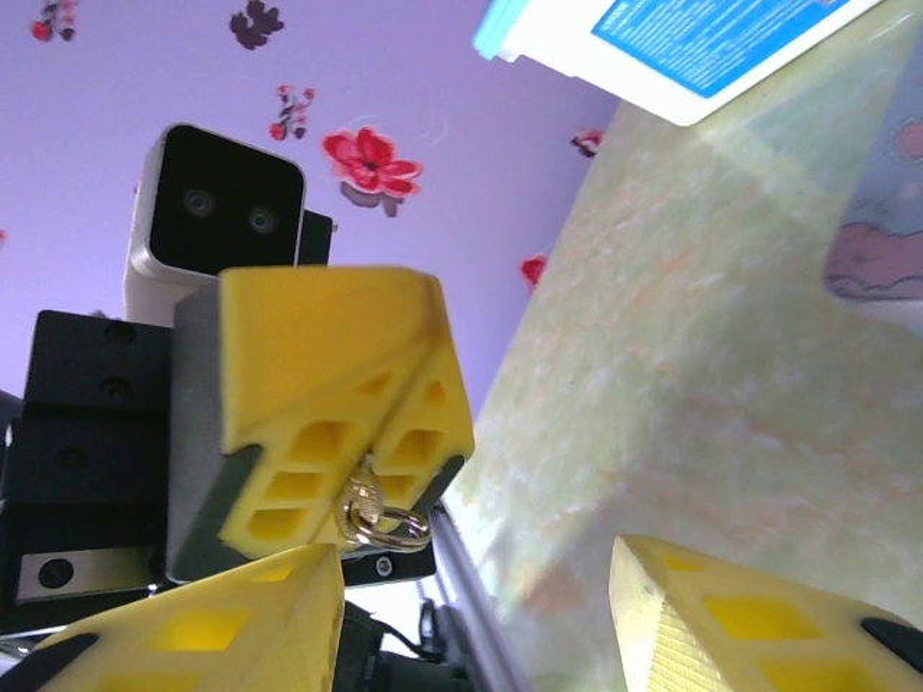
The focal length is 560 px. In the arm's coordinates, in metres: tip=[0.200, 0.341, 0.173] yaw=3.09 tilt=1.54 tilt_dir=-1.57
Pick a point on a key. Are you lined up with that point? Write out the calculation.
Key: at (378, 516)
Where the gripper would land, going straight down: (476, 566)
Gap right in the picture ~ -0.016 m
Gap up in the picture ~ 0.018 m
Picture right, in the arm's axes = (cos(yaw), sin(yaw)) = (cos(3.09), sin(3.09)) = (-0.999, 0.052)
Picture up, in the arm's axes = (-sin(yaw), cos(yaw)) = (-0.052, -0.999)
Move = gap right * picture right + gap up * picture up = -0.016 * (-0.999, 0.052) + 0.018 * (-0.052, -0.999) = (0.015, -0.019) m
Target = tip + move = (0.200, 0.341) + (0.015, -0.019) = (0.215, 0.322) m
Distance to move = sqrt(0.015**2 + (-0.019)**2) = 0.024 m
Lined up (within 0.02 m)? 0.024 >= 0.02, so no
